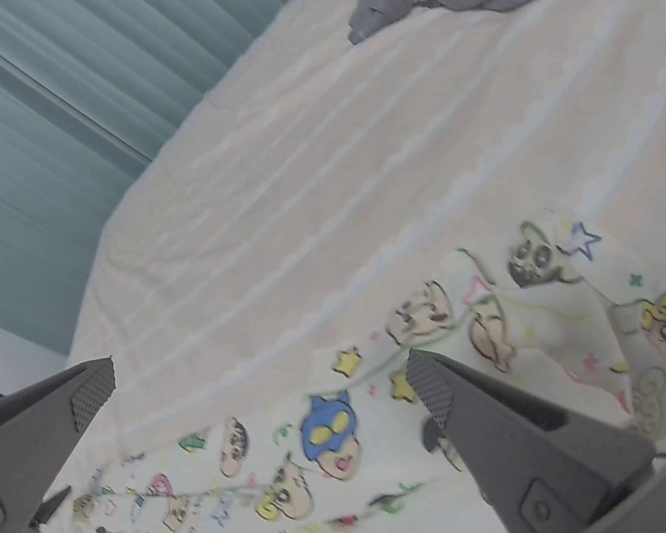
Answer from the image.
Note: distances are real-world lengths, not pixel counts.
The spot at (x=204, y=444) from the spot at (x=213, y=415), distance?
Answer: 3.3 centimetres
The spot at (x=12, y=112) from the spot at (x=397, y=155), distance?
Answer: 163.0 centimetres
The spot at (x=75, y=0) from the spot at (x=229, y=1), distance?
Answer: 67.5 centimetres
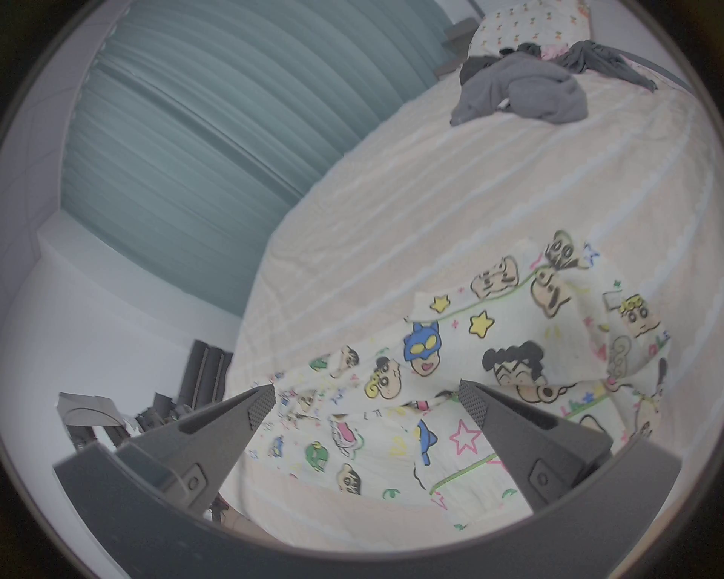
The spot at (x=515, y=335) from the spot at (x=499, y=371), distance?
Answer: 3.0 centimetres
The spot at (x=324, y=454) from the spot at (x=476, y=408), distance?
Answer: 23.2 centimetres
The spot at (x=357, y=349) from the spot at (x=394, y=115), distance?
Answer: 116.4 centimetres
